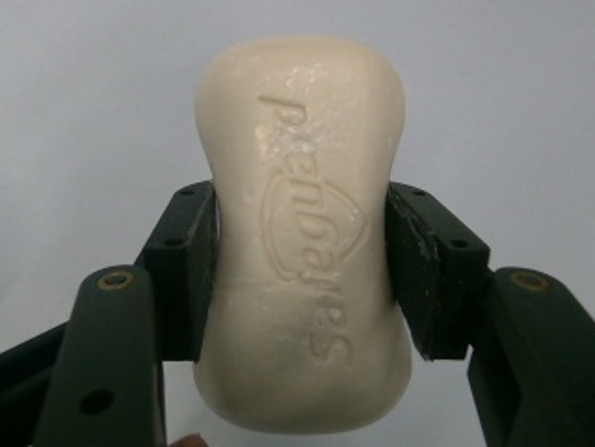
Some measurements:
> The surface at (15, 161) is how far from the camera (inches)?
The depth is 6.8 in.
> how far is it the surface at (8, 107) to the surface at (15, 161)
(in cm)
~2.7 cm
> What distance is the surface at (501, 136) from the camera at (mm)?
198 mm from the camera.
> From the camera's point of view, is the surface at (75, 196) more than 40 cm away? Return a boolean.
False
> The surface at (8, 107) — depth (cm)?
Somewhere near 17.8 cm.
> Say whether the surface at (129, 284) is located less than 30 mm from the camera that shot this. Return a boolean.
False
